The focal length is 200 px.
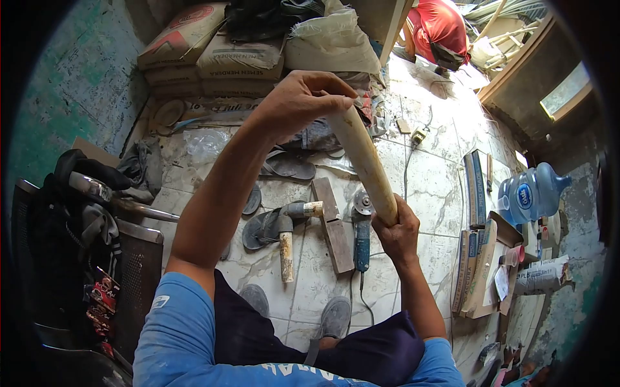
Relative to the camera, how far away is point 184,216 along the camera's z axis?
0.234 meters

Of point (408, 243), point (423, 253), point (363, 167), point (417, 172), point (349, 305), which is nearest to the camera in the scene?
point (363, 167)

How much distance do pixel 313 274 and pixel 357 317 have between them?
25.2 cm

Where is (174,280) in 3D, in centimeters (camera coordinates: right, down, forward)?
(-17.6, 10.7, 19.7)

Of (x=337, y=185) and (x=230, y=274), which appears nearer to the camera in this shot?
(x=230, y=274)

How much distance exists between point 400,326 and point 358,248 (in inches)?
14.70

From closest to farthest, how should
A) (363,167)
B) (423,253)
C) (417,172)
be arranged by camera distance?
(363,167)
(423,253)
(417,172)

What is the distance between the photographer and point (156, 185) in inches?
26.88

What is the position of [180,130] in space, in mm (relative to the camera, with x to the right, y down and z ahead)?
(-630, -324, 776)

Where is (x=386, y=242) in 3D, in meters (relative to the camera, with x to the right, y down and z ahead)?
(0.141, 0.083, 0.341)

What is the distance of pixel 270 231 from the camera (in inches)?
27.17

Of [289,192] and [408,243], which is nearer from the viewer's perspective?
[408,243]

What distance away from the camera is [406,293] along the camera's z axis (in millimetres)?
334

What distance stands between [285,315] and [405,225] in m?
0.554

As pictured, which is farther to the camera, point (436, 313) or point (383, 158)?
point (383, 158)

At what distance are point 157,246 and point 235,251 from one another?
0.350 m

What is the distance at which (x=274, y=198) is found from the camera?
734 mm

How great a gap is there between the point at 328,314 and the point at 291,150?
0.607m

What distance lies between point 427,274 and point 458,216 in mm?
342

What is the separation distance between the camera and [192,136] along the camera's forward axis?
0.773m

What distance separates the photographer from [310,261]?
685 millimetres

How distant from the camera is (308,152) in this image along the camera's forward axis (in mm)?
741

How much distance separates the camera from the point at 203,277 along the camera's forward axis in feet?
0.796
